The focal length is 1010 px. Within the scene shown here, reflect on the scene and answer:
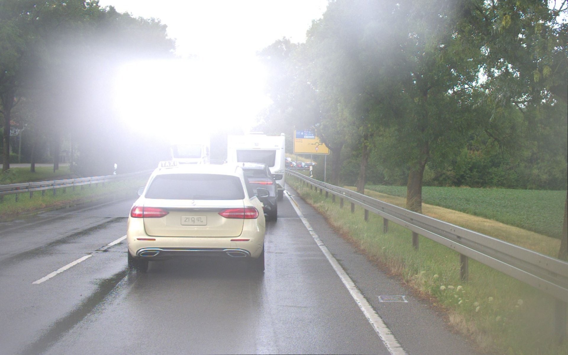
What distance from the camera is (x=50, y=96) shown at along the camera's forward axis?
66016mm

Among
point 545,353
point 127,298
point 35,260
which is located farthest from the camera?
point 35,260

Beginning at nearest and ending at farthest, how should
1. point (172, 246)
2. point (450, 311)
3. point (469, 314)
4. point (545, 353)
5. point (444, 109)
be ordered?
point (545, 353), point (469, 314), point (450, 311), point (172, 246), point (444, 109)

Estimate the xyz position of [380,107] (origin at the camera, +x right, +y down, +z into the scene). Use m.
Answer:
(3.43, -2.30, 35.23)

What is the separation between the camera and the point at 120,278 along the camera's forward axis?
41.7ft

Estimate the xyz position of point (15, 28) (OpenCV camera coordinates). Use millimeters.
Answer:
(-13534, -7315, 51483)

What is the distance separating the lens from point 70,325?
9.27 m

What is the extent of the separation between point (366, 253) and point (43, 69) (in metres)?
43.5

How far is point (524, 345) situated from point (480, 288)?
4267 mm

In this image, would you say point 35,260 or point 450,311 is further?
point 35,260

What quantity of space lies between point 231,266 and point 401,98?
25295 millimetres

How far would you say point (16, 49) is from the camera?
170 ft

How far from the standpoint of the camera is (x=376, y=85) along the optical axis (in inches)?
1443

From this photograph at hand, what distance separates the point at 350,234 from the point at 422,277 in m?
8.16

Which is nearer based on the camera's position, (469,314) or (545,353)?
(545,353)

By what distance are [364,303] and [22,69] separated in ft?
147

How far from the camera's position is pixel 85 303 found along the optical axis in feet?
35.0

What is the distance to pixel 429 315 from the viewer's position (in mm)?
10035

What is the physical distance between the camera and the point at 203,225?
41.6ft

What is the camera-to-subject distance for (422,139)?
34.2m

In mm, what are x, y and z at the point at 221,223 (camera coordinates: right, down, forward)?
(-757, 611, 12617)

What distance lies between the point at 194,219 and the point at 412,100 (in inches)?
853

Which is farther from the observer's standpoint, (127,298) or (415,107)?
(415,107)
